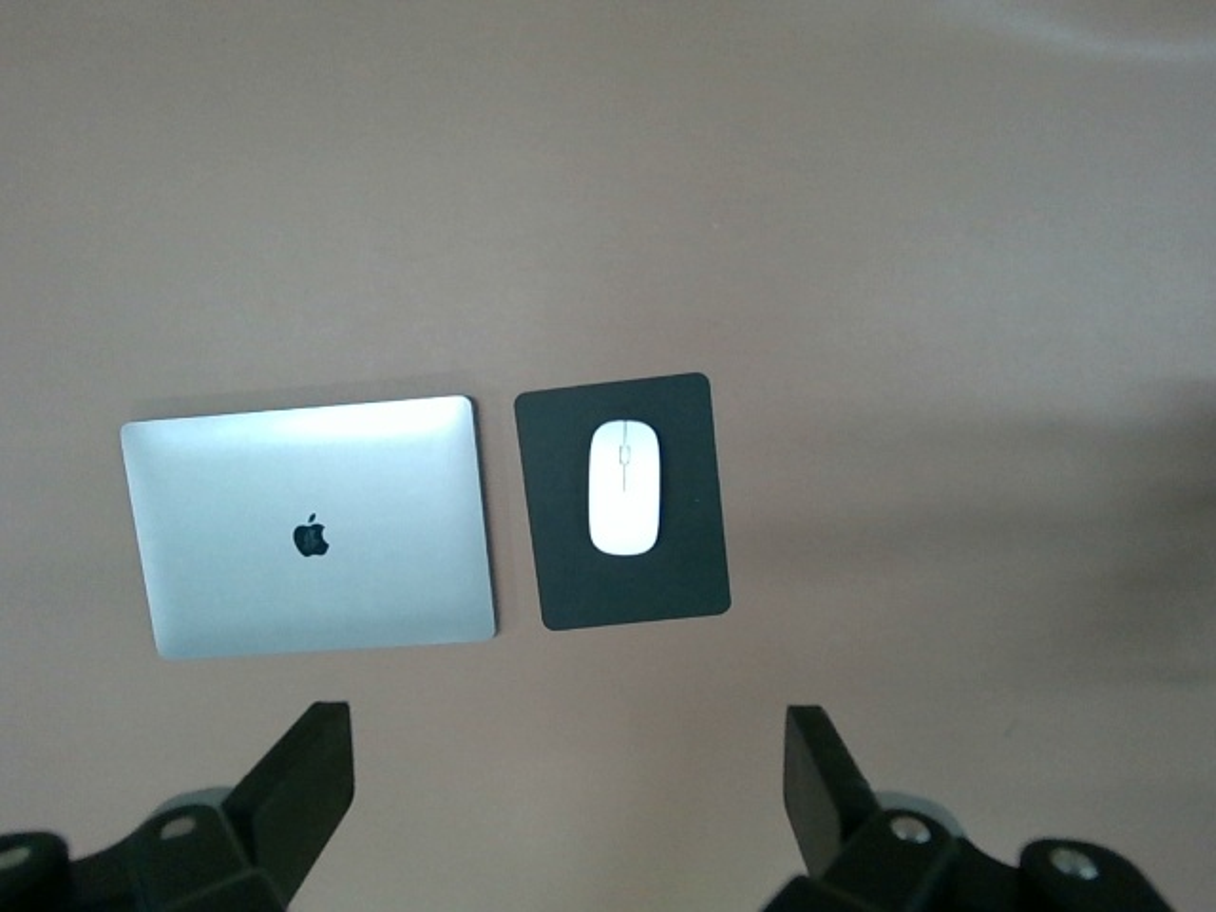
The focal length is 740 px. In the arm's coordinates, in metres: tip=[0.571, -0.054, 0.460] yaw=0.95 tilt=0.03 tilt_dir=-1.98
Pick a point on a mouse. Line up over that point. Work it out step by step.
Mouse: pixel (626, 487)
Where the gripper would land: (615, 488)
Gap right in the image ≈ 0.009 m
Gap up in the image ≈ 0.001 m
Image right, in the arm's axes = (cos(yaw), sin(yaw)) = (cos(0.95), sin(0.95)) = (0.582, 0.813)
Image up, in the arm's axes = (-sin(yaw), cos(yaw)) = (-0.813, 0.582)
Move = gap right * image right + gap up * image up = 0.009 * (0.582, 0.813) + 0.001 * (-0.813, 0.582) = (0.004, 0.008) m
Goal = tip + move = (0.571, -0.054) + (0.004, 0.008) = (0.575, -0.046) m
Distance to move = sqrt(0.004^2 + 0.008^2) = 0.009 m
Lined up before the move (within 0.02 m)? 0.009 < 0.02, so yes
